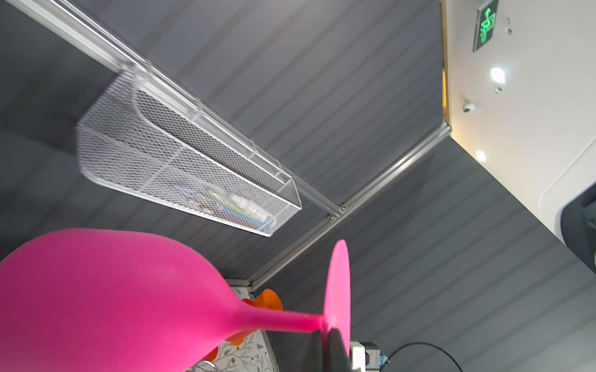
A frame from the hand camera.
- Tell me which of the point at <94, 197> and the point at <38, 140> sits nearer to the lens. Reply in plain English.
- The point at <38, 140>, I think.
- Tell me which of the point at <80, 16> and the point at <78, 349> sits nearer to the lens. Reply in plain English.
- The point at <78, 349>, I think.
- Tell me which of the point at <19, 241> and the point at <524, 315> sits nearer to the lens. Reply in plain English.
- The point at <19, 241>, I think.
- What's the camera's distance to the point at <579, 326>, in cm? Reply in plain English.
- That's 56.5cm.
- Calculate the distance from the point at <38, 140> to the point at <579, 326>. Use cm. Reply in plain English.
- Just about 114.4cm.
- Distance from the point at <524, 315> to the point at <78, 349>, in cm? Reply in plain English.
- I get 89.9cm.
- Checking: how far is the point at <80, 16> from the point at <19, 241>, in cm? Reply in plain English.
- About 43.2cm apart.
